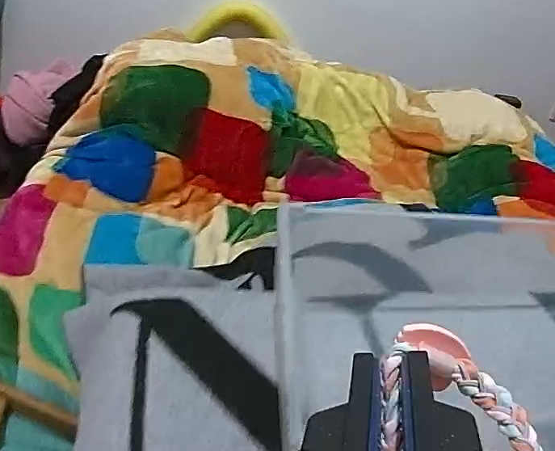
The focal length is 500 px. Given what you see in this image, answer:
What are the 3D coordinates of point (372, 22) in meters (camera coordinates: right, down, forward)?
(0.299, -0.704, 1.592)

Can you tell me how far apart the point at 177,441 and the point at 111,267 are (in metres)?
0.289

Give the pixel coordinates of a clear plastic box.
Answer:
(475, 271)

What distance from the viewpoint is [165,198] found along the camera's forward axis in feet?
2.098

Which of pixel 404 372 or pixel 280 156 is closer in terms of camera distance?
pixel 404 372

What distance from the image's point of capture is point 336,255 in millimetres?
307

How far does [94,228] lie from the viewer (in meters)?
0.550

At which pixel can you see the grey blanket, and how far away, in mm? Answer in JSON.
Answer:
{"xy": [200, 408], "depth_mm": 254}

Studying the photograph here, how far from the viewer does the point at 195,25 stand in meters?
1.582

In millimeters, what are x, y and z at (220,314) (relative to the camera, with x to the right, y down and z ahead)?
(-38, 57, 319)

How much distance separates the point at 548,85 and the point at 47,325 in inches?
76.16

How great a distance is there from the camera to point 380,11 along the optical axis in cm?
157.0

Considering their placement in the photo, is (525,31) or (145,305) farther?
(525,31)

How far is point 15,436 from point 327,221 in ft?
1.017

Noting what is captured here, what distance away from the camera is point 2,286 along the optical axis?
0.450 m

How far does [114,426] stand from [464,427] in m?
0.210

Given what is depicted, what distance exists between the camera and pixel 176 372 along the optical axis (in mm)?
274

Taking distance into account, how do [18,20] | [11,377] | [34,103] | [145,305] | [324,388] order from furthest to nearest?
1. [18,20]
2. [34,103]
3. [11,377]
4. [145,305]
5. [324,388]

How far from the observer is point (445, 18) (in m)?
1.580
